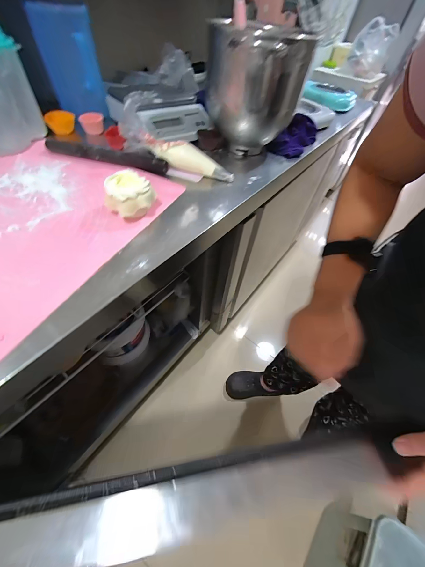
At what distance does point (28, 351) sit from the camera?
0.822 feet

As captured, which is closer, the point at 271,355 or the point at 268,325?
the point at 271,355

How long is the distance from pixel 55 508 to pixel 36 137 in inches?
27.34

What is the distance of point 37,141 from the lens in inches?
20.67

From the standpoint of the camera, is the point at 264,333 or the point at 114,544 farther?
the point at 264,333

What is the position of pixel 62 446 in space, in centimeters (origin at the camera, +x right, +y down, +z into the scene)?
(-41.4, 44.9, 63.3)

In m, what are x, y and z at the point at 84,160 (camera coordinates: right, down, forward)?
(-0.280, -0.268, 0.503)

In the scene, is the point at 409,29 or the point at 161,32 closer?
the point at 161,32

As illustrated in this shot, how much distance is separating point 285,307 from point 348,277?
1.055 m

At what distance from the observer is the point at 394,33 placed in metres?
1.217

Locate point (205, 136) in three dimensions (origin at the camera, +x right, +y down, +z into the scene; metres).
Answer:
(-0.019, -0.372, 0.583)

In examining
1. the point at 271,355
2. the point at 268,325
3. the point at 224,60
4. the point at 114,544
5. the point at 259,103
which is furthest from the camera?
the point at 268,325

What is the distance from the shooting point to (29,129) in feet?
1.709

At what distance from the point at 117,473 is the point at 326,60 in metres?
2.302

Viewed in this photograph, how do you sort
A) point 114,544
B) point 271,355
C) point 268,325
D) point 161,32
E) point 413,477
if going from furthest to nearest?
point 268,325, point 271,355, point 161,32, point 413,477, point 114,544

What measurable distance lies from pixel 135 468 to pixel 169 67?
1.390 m

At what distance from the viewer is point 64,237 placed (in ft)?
1.159

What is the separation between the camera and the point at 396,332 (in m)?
0.478

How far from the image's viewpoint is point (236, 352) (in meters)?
1.174

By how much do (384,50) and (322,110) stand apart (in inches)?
38.50

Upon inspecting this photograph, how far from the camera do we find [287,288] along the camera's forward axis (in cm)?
138.1

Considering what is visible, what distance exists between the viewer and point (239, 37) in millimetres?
408

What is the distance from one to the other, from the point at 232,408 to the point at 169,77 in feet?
4.233
